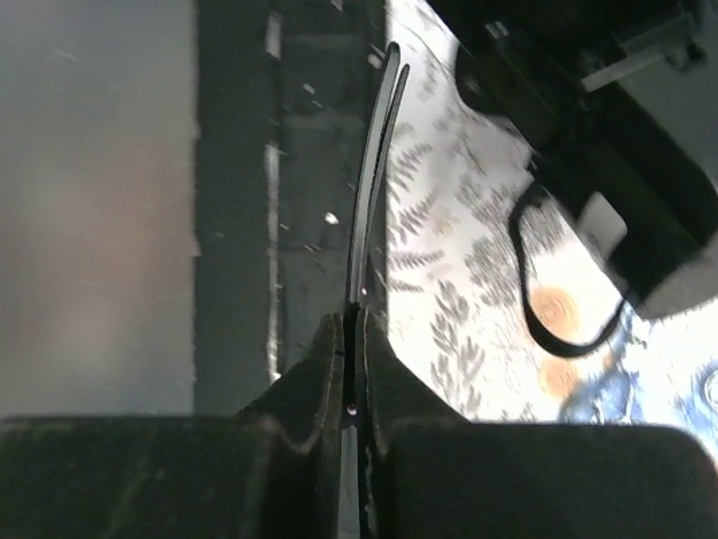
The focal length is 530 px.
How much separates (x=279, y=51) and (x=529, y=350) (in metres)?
0.264

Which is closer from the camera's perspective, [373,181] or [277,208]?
[373,181]

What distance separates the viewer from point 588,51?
0.430 ft

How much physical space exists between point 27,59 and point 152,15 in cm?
9.3

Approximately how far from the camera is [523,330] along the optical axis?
0.353 metres

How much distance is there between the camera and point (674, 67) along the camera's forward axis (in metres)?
0.122

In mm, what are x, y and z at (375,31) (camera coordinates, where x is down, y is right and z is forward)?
(-162, 11, 353)

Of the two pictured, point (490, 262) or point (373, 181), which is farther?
point (490, 262)

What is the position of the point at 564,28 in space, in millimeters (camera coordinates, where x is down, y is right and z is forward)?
(-62, 53, 133)

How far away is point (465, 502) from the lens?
3.1 cm

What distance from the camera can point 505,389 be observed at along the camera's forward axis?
0.354 meters

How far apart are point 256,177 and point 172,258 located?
0.079m

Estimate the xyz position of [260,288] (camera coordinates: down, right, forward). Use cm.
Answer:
(1.3, -6.6, 35.6)

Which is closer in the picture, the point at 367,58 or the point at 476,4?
the point at 476,4

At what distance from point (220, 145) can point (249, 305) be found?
0.110 m

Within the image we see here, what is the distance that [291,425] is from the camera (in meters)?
0.074

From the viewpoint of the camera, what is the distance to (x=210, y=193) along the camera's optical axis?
35.6 centimetres

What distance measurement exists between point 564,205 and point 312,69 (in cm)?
24.4

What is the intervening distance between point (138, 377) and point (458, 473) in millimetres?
367

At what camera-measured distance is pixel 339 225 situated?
35.8cm

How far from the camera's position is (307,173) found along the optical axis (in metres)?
0.357
